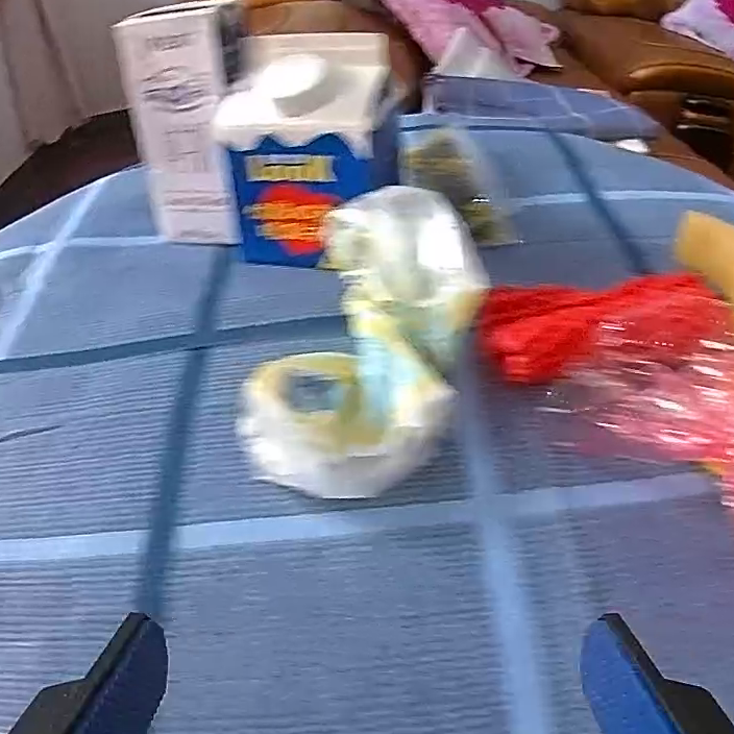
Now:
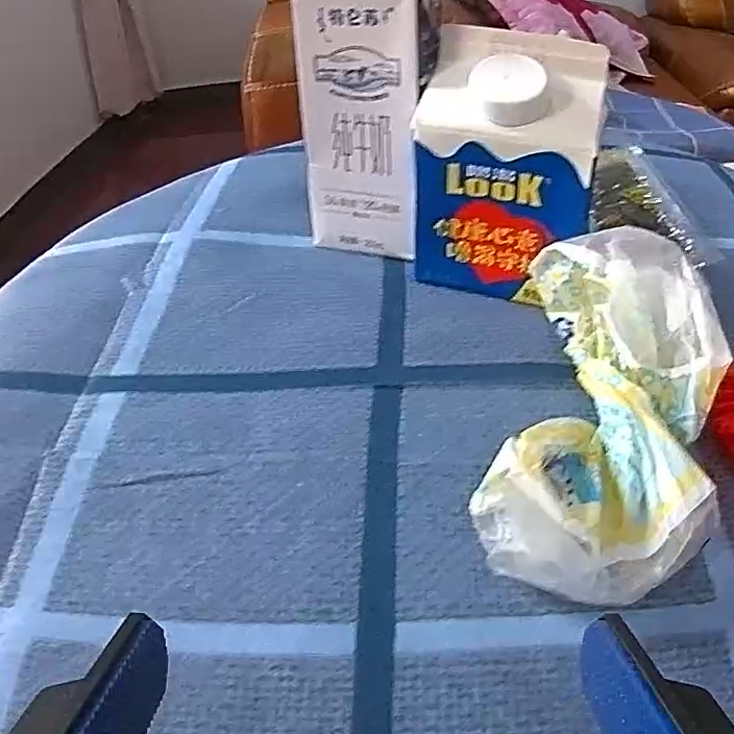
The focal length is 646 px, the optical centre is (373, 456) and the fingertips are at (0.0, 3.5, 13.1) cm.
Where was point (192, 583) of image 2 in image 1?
[30, 510]
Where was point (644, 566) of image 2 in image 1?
[378, 462]
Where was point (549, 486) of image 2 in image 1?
[286, 400]
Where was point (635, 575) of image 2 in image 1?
[373, 471]
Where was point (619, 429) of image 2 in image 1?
[371, 355]
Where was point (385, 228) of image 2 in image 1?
[216, 220]
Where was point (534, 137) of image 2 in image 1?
[316, 122]
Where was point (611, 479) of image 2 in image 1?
[356, 394]
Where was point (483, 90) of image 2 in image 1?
[270, 88]
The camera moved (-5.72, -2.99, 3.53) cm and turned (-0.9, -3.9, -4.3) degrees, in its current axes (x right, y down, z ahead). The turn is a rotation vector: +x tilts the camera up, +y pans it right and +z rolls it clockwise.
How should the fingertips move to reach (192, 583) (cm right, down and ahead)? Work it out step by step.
Same point in image 1: (30, 510)
Lens distortion: too large to triangulate
Depth ≈ 18.0 cm
Right of the camera ≈ -5.3 cm
Down from the camera ≈ 3.7 cm
From the fingertips = (right, down, depth) − fingertips = (-5.3, 3.7, 18.0) − (0.0, 3.5, 13.1) = (-5.3, 0.2, 4.9) cm
Would the fingertips close on that exact spot? no
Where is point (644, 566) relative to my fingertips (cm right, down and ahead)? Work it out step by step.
Same point in image 1: (378, 462)
Lens distortion: too large to triangulate
Depth ≈ 15.9 cm
Right of the camera ≈ 7.2 cm
Down from the camera ≈ 2.9 cm
From the fingertips = (right, down, depth) − fingertips = (7.2, 2.9, 15.9) − (0.0, 3.5, 13.1) = (7.2, -0.6, 2.8) cm
Would the fingertips close on that exact spot? no
